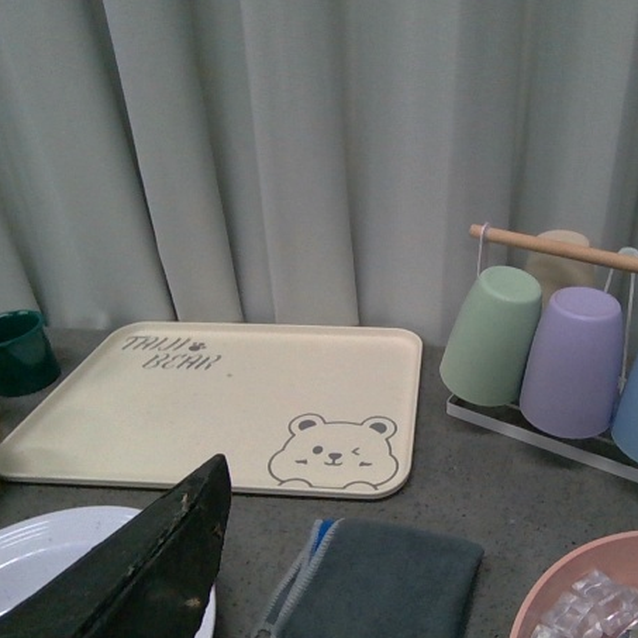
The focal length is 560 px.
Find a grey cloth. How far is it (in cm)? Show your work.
Position in the image: (372, 597)
Endpoints: (275, 597), (469, 597)
Size in pixels = 469 - 275 = 194 px
True size ≈ 13.4 cm
Distance = focal length × true size / size in pixels = 560 × 13.4 / 194 = 38.7 cm
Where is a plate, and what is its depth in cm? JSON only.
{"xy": [3, 568], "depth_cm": 40.4}
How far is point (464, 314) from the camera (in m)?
0.48
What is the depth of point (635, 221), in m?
0.64
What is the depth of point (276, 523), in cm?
45.2
